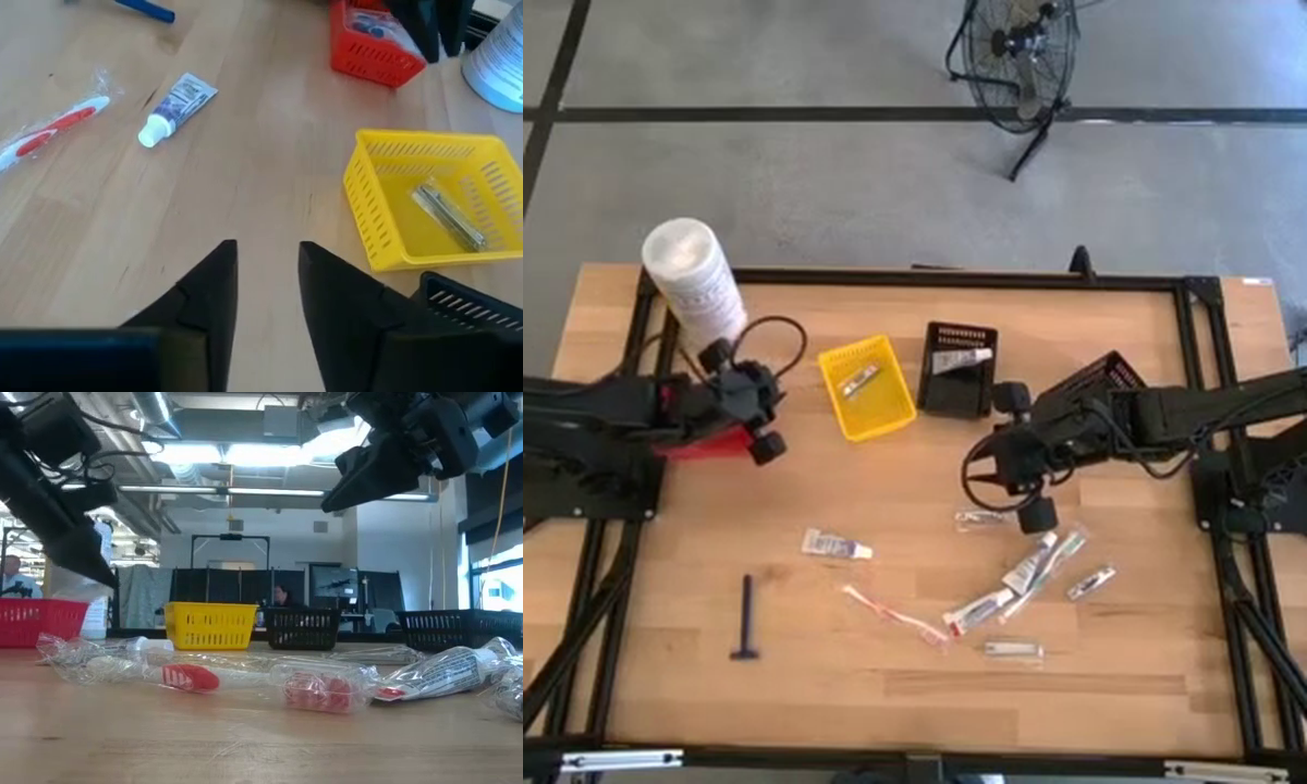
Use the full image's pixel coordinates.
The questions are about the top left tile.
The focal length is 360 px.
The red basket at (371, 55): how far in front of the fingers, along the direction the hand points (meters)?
0.312
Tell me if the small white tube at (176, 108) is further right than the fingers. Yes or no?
no
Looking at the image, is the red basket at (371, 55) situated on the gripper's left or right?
right
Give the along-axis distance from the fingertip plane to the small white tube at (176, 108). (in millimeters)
219
